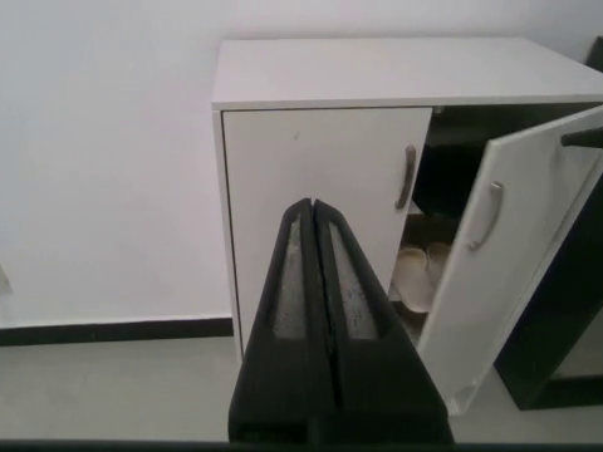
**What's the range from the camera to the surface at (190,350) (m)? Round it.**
1.12

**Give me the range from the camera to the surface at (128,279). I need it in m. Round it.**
1.01

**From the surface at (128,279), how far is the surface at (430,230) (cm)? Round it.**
74

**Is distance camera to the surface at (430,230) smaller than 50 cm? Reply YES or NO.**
NO.

